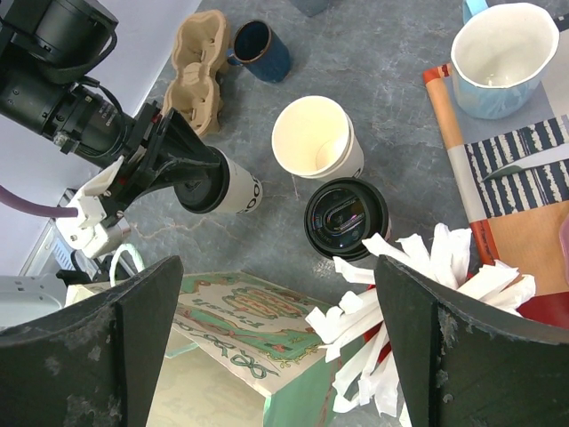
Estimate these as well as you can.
<question>Tell me how much farther the gripper must advance to line up with the knife at (554, 155).</question>
<answer>It's 21.0 centimeters.</answer>
<question>sideways offset the black lid at (347, 211) vs gripper</question>
<answer>About 6.8 centimeters right.</answer>
<question>Would you say the knife at (554, 155) is left or right of the gripper?</question>
<answer>It's right for the knife at (554, 155).</answer>
<question>gripper pushed 20 centimeters where it points... still short of the black lid at (347, 211)?</question>
<answer>Nope</answer>
